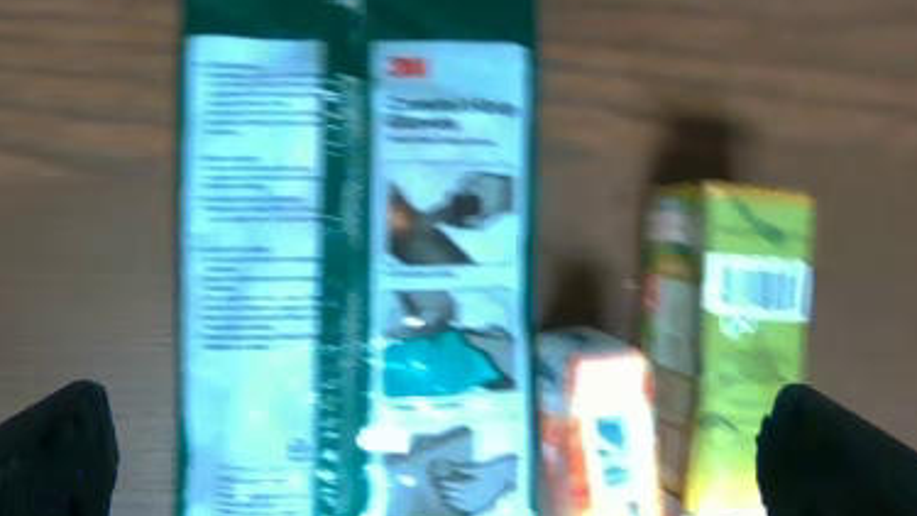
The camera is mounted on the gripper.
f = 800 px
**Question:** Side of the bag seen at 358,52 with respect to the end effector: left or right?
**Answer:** To line up with the bag seen at 358,52, the gripper must shift left.

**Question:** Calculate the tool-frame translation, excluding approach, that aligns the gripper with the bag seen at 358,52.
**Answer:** In the gripper frame, pointing the fingers straight at the bag seen at 358,52 calls for a shift of 0.028 m left and 0.029 m down.

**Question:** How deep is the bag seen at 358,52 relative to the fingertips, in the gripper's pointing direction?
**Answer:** Measured along the approach axis, the fingertips are short of the bag seen at 358,52 by 0.220 m.

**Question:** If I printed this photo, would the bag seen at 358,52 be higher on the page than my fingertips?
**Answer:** Yes.

